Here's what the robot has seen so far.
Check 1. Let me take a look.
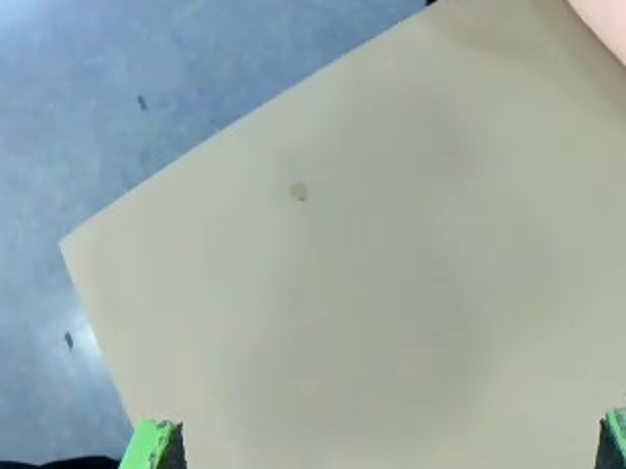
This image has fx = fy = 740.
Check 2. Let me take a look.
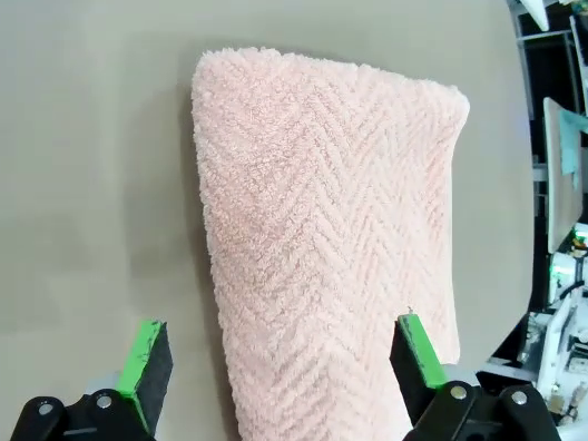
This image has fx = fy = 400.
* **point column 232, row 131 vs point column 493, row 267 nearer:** point column 232, row 131
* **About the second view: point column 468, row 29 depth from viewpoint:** 0.452 m
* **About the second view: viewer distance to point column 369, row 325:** 0.205 m
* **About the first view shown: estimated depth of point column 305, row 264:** 0.692 m
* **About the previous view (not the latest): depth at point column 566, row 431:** 0.594 m
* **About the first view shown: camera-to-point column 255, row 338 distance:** 0.690 m
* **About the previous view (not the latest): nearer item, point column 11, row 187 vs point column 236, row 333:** point column 236, row 333
